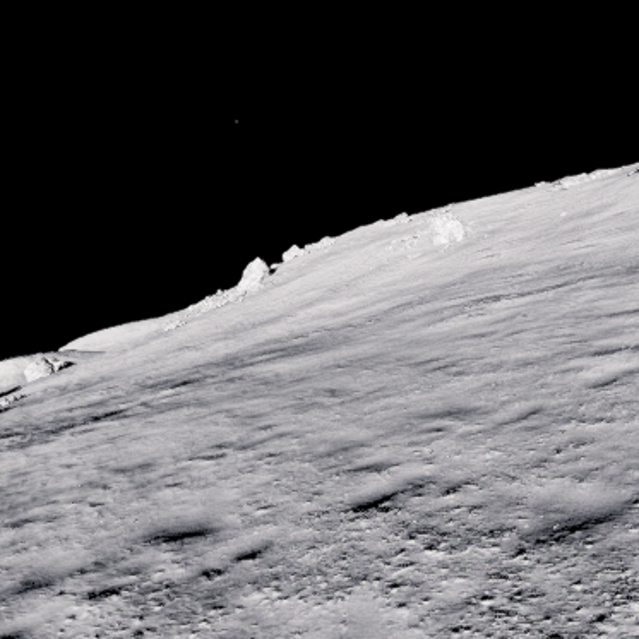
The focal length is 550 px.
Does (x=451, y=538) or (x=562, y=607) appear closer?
(x=562, y=607)

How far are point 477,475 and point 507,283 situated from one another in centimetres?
1745

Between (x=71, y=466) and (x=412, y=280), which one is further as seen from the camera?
(x=412, y=280)

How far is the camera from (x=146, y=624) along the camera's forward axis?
506 cm

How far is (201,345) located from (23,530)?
29448 mm

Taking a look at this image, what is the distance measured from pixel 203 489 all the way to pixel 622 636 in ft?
20.0

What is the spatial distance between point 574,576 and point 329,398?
26.3 ft

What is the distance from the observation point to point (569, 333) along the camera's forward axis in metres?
11.5

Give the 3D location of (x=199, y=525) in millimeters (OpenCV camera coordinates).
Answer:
(-1414, 2437, 6984)

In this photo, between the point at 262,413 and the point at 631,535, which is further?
the point at 262,413

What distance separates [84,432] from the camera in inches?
640

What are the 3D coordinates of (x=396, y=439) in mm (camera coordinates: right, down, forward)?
(1137, 1703, 8060)

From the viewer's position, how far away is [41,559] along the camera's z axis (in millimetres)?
7355

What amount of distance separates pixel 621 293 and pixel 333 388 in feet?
26.9

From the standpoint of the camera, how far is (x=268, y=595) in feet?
16.2

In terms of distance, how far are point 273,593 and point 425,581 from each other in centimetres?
134

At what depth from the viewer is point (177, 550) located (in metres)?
6.42

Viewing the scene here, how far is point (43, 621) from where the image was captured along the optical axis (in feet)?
18.7

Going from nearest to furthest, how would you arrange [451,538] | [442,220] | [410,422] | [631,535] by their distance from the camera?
[631,535], [451,538], [410,422], [442,220]

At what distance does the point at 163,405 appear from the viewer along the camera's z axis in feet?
56.7

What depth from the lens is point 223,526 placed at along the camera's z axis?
22.0 feet

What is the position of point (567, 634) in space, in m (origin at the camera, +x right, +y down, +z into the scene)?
(1.53, 1.91, 3.46)

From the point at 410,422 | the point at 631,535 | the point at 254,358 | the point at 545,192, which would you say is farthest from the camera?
the point at 545,192
